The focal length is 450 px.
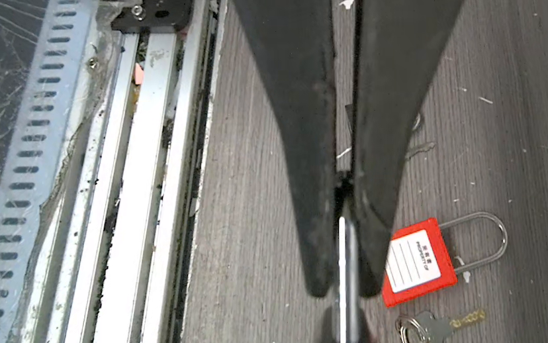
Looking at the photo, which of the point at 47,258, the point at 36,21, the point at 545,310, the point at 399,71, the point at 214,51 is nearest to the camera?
the point at 399,71

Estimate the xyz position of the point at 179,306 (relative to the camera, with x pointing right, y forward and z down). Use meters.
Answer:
(-0.058, 0.309, 0.080)

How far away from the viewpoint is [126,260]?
0.320 metres

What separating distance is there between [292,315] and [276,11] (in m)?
0.245

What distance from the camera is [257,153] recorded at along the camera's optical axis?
1.061 feet

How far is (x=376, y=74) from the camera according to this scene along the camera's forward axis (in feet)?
0.239

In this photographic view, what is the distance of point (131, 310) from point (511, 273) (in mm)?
241

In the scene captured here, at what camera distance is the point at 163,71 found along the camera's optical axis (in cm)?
35.3

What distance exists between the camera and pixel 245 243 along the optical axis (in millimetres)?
308

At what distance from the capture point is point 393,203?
0.083 metres

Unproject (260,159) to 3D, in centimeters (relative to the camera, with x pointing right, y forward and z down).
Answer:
(-0.8, 32.2, -0.9)

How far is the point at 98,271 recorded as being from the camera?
323 mm

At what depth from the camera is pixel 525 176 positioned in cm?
27.9

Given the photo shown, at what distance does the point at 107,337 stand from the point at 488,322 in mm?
236

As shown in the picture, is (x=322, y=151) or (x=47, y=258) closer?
(x=322, y=151)

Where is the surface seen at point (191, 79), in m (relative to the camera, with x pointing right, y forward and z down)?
(-0.060, 0.348, -0.066)

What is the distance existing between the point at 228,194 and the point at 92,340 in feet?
0.386

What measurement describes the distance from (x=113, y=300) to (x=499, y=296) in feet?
0.801

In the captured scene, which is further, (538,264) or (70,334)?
(70,334)

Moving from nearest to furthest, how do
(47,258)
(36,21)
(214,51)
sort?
(47,258), (214,51), (36,21)

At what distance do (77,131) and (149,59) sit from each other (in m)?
0.070

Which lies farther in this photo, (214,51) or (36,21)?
(36,21)

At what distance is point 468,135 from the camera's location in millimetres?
294
